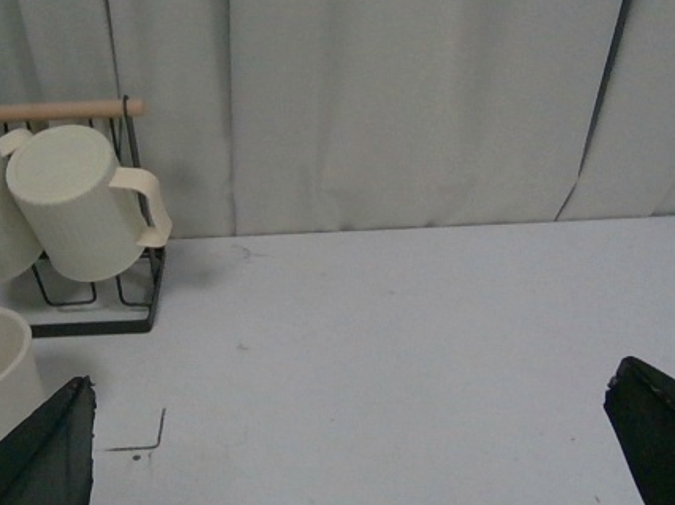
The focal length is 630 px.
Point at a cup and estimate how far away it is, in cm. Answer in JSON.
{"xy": [68, 182], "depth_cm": 42.5}
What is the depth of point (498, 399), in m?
0.450
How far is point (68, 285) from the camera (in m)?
0.560
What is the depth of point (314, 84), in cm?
54.3
